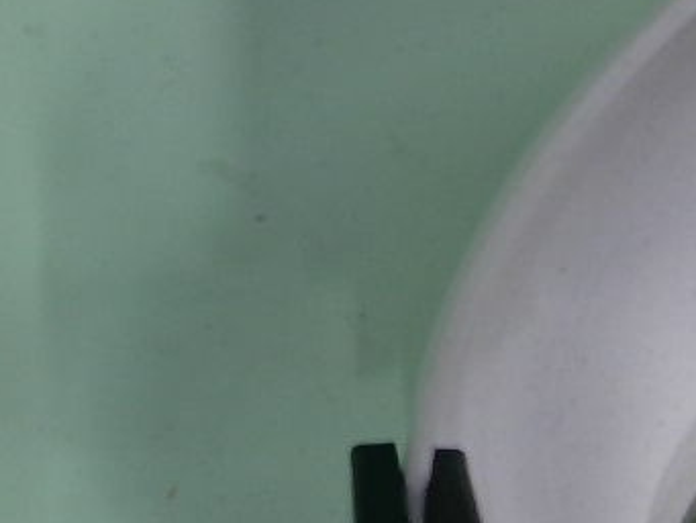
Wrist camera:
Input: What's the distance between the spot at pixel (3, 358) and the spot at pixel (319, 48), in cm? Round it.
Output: 8
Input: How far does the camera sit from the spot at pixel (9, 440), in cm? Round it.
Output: 17
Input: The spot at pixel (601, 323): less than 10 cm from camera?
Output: no
